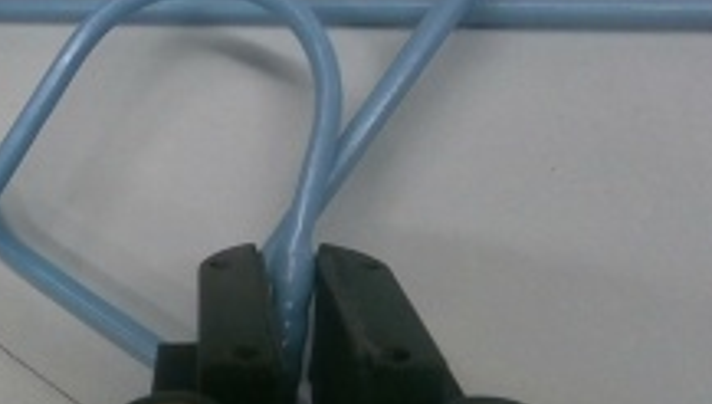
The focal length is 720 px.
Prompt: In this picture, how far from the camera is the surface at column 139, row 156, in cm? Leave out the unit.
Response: 13

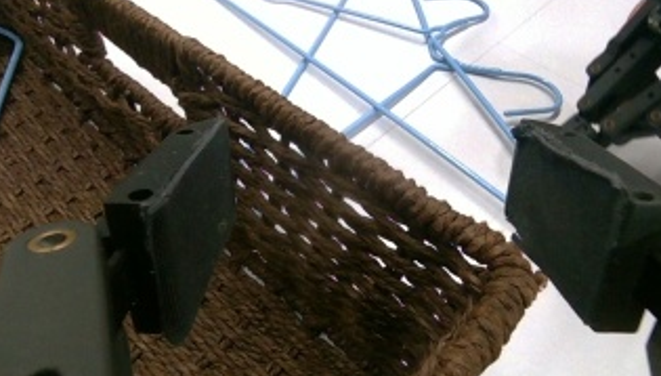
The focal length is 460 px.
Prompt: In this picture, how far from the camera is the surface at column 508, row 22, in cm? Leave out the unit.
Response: 42

